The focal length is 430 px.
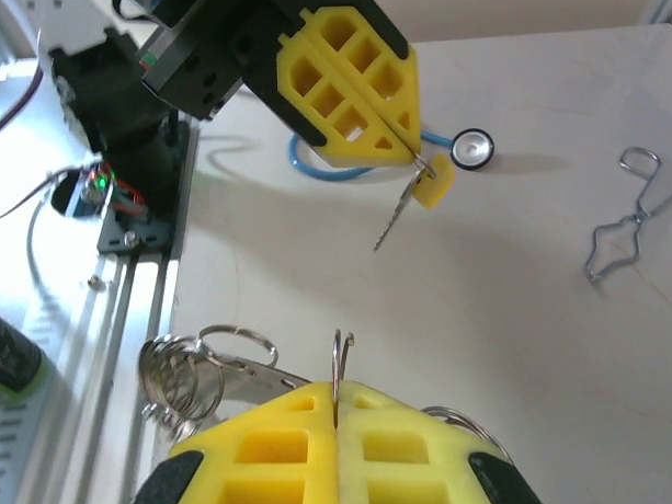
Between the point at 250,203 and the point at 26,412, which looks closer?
the point at 26,412

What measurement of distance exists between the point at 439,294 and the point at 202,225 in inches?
9.27

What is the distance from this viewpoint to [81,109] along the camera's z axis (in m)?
0.34

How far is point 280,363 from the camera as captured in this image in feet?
1.10

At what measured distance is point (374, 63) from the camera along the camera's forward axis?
152mm

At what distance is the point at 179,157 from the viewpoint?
46.3 cm

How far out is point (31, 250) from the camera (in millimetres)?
409

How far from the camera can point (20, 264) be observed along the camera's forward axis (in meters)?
0.40

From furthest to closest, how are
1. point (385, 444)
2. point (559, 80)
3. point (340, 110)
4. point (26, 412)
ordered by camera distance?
1. point (559, 80)
2. point (26, 412)
3. point (340, 110)
4. point (385, 444)

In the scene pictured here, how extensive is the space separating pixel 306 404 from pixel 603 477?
11.69 inches

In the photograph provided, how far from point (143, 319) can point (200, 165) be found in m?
0.19

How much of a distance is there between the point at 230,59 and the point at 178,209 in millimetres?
305

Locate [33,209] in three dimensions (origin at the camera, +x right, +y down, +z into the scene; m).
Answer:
(-0.316, -0.044, 0.441)

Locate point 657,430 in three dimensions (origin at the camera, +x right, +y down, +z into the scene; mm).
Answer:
(223, 124, 301)

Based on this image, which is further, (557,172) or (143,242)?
(557,172)

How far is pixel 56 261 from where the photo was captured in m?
0.40

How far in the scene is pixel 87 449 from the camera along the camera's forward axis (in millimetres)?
299

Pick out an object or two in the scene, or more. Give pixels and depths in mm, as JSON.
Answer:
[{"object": "yellow-headed key", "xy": [432, 186], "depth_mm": 169}]
